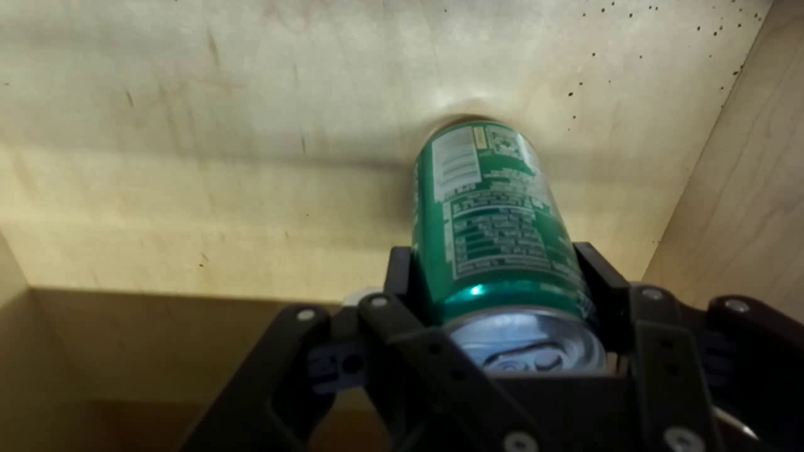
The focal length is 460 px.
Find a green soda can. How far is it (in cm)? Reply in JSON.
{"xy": [509, 303], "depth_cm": 11.8}
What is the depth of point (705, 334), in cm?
11.6
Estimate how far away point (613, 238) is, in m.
0.225
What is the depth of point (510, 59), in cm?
17.9
